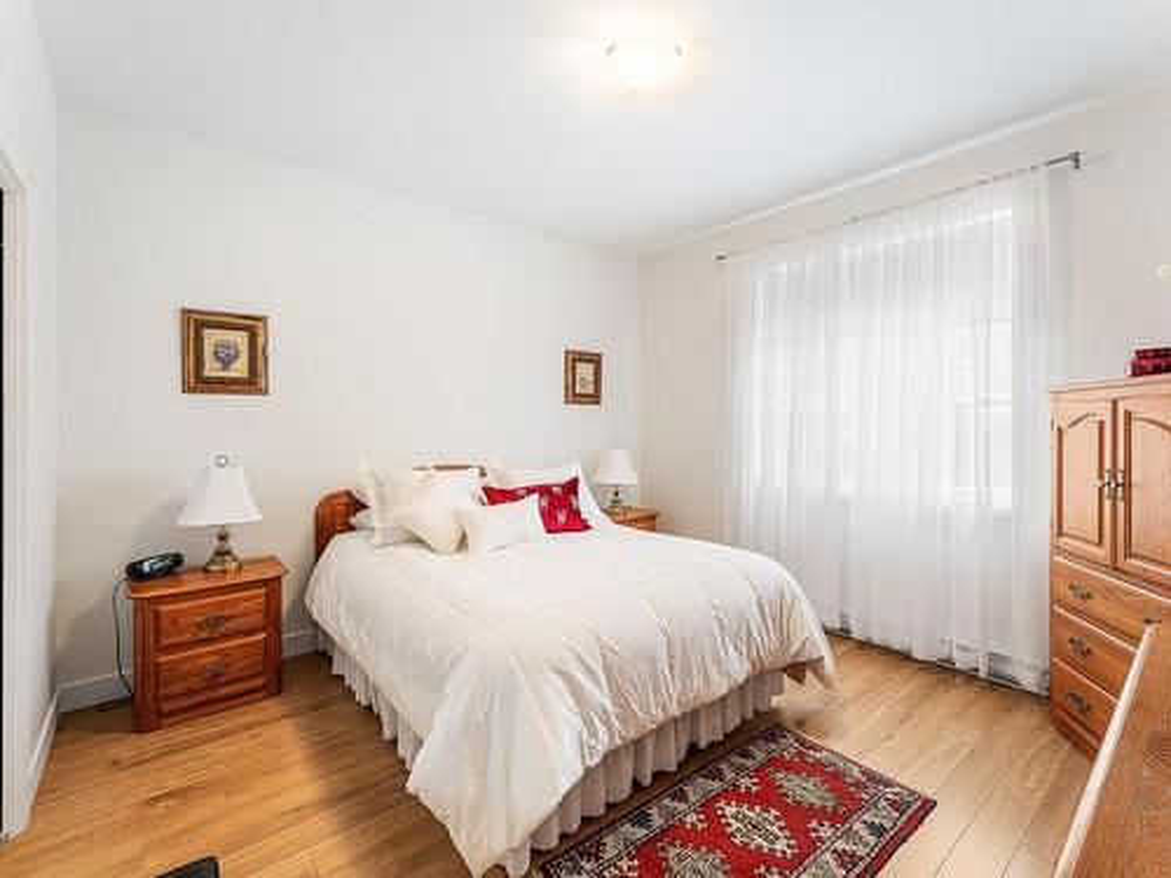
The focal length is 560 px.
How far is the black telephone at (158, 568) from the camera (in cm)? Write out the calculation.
Edge pixels: (125, 573), (184, 560)
Real size parallel to the image plane ≈ 26.5 cm
Size in pixels = √((184 − 125)² + (573 − 560)²) = 60 px
Depth = focal length × real size / size in pixels = 560 × 26.5 / 60 = 247.3 cm
